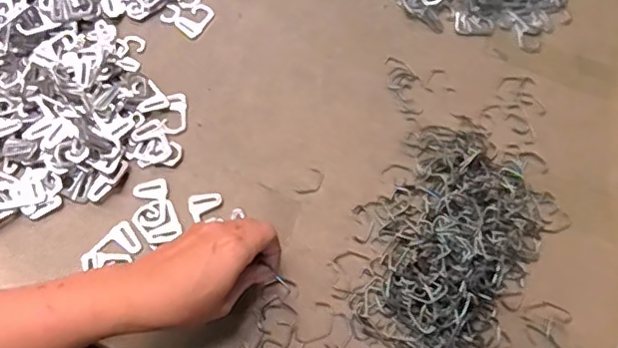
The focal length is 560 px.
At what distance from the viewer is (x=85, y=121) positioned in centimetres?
48.2

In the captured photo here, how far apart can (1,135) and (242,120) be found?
22.2 cm

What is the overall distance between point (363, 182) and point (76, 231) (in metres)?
0.263

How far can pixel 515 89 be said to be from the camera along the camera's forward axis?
61.4cm

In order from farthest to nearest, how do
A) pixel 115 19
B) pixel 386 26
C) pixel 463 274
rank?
1. pixel 386 26
2. pixel 115 19
3. pixel 463 274

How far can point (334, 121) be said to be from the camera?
55.1 centimetres

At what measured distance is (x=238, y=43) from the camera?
0.571m

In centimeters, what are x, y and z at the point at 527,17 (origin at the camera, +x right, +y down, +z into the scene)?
(24.1, -17.9, 66.3)

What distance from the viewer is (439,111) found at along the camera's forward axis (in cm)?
58.3

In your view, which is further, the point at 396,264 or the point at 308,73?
the point at 308,73

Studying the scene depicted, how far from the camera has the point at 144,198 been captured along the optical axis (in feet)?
1.591

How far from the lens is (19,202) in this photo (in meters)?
0.454

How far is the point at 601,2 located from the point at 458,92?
0.236m

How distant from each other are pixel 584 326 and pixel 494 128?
0.191m

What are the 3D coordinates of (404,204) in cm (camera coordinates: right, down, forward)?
(8.3, 2.6, 52.9)

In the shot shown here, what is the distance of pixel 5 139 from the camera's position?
46.5cm

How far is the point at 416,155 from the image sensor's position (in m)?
0.554

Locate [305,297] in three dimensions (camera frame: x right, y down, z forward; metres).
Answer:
(-0.006, 0.102, 0.479)

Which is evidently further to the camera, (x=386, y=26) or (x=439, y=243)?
(x=386, y=26)

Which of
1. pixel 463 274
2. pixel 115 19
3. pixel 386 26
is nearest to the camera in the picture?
pixel 463 274

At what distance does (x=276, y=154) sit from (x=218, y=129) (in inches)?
2.37

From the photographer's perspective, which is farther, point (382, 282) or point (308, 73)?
point (308, 73)

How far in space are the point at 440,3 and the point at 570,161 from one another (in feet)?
0.701
